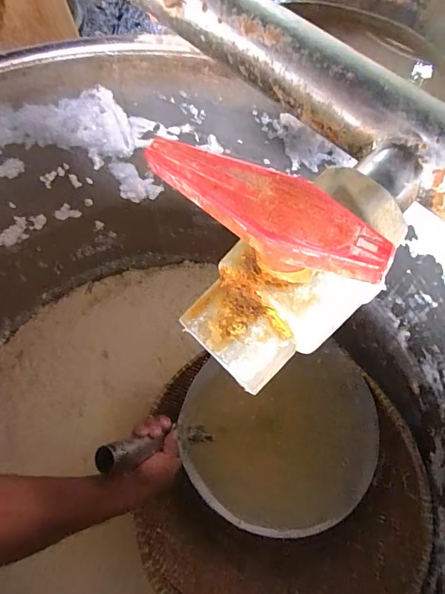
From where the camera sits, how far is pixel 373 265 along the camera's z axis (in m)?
0.173

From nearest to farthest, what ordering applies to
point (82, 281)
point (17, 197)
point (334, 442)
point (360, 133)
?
point (360, 133) < point (17, 197) < point (334, 442) < point (82, 281)

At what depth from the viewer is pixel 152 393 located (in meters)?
0.713

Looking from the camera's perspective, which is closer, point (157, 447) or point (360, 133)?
point (360, 133)

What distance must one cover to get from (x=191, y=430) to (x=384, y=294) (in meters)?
0.363

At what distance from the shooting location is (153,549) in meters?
0.582

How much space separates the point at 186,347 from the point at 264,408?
18.6 centimetres

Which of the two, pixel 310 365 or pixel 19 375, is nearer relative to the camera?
pixel 310 365

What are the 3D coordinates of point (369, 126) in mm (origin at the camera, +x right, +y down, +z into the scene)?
(108, -125, 287)

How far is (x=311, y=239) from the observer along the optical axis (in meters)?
0.181

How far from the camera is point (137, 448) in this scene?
0.540 meters

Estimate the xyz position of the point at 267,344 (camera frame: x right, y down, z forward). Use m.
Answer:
(0.028, 0.030, 0.242)

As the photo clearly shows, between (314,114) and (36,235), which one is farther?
(36,235)

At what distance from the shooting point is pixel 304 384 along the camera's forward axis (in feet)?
2.081

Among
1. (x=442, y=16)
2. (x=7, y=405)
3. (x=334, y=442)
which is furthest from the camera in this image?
(x=442, y=16)

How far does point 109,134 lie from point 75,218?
0.179m

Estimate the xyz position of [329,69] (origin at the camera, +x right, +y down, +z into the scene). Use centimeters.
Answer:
(8.1, -17.1, 29.3)

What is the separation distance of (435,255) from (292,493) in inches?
16.42

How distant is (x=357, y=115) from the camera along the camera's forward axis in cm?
29.0

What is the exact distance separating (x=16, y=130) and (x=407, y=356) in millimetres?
599

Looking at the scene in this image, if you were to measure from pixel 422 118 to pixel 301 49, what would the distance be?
0.352 ft

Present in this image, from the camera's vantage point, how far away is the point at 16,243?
61.3 cm

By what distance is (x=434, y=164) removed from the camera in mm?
267
